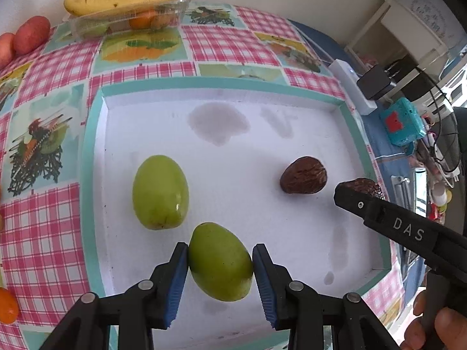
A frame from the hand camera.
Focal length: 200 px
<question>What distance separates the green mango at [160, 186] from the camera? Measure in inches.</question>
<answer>4.5 inches</answer>
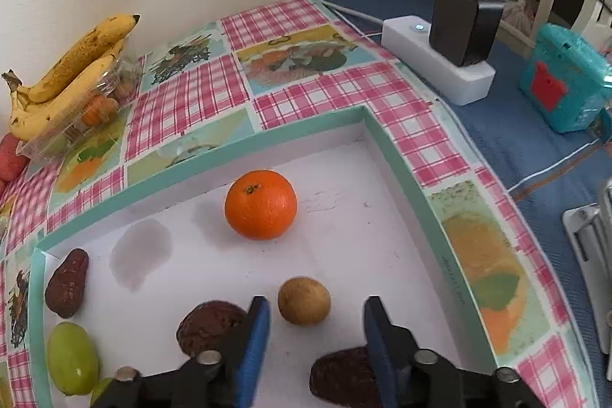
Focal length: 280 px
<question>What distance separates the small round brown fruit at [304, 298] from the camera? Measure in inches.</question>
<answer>4.9 inches</answer>
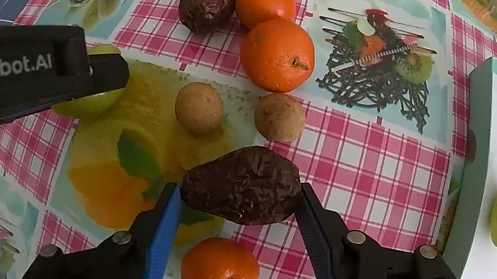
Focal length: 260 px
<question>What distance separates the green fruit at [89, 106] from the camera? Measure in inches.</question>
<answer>5.0 inches</answer>
